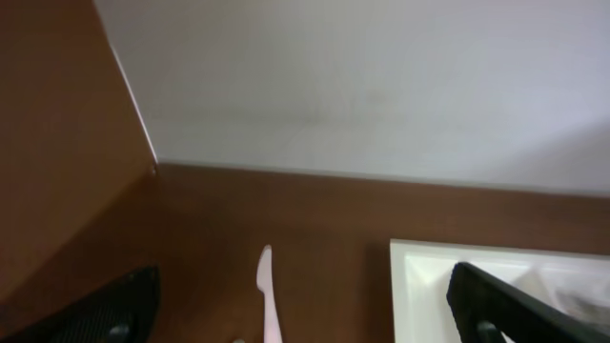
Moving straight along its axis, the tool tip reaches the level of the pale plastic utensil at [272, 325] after 0.19 m.
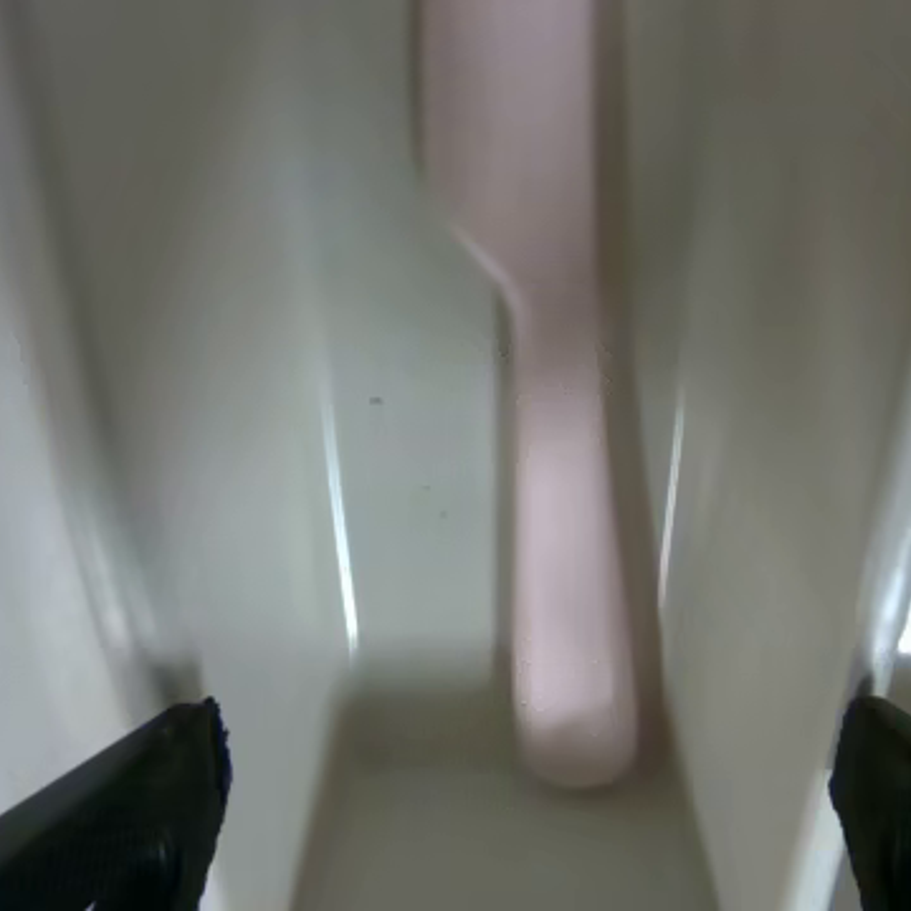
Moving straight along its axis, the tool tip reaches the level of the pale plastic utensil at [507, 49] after 0.05 m.
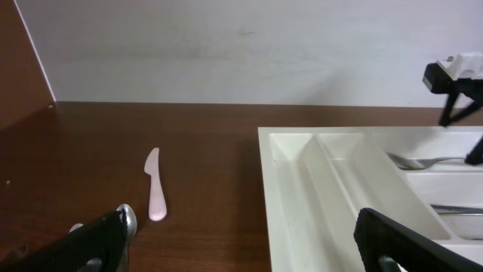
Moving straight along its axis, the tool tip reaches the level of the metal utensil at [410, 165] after 0.26 m.
